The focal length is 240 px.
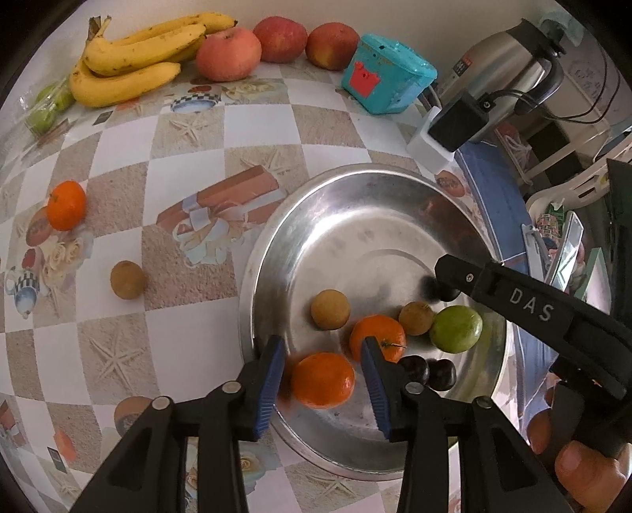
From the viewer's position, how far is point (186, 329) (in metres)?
0.136

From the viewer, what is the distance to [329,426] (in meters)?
0.141

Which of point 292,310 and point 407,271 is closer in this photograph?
point 292,310

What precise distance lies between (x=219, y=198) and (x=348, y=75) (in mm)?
222

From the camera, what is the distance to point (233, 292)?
0.494 feet

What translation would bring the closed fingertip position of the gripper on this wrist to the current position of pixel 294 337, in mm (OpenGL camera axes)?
(-16, -4, -23)

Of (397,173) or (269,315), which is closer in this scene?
(269,315)

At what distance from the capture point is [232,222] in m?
0.160

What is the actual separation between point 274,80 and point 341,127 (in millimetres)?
105

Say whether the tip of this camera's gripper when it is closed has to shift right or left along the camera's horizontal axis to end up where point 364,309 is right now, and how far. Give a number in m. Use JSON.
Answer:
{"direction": "right", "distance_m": 0.033}

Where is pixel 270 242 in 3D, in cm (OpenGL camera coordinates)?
(-2.7, 2.0, -13.1)

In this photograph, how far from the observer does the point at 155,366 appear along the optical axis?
0.123m

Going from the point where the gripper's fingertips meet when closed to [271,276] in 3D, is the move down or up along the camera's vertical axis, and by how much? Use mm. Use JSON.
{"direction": "up", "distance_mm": 35}

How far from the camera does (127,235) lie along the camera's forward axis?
13.4 cm

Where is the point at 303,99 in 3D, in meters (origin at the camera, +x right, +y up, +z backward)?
(-0.017, 0.193, -0.210)

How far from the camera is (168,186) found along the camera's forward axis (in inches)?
5.90

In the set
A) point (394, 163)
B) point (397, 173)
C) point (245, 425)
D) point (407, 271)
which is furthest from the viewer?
point (394, 163)

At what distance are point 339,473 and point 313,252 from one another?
0.148 metres

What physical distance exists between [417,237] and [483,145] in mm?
319

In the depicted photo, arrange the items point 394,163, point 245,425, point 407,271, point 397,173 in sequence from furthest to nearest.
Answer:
point 394,163, point 407,271, point 397,173, point 245,425

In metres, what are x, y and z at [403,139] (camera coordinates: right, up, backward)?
(0.099, 0.165, -0.242)

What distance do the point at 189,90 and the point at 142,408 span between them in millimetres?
295

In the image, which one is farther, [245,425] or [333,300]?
[333,300]

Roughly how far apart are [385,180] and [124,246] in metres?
0.205

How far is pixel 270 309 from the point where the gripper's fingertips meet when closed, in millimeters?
34

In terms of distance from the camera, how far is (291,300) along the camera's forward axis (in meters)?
0.158

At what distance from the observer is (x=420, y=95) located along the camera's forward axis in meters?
0.295
